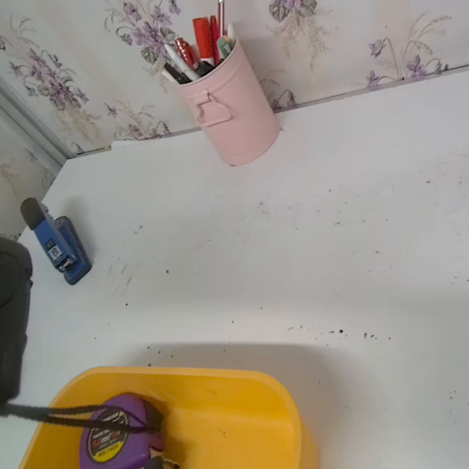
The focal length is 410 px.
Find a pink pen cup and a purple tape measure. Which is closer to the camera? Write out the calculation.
Pink pen cup: pixel (228, 105), depth ≈ 48.3 cm
Purple tape measure: pixel (114, 451), depth ≈ 34.3 cm
Depths: 34.3 < 48.3
Closer: purple tape measure
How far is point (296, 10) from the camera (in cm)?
50.8
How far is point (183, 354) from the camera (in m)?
0.418
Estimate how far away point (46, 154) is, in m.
0.771
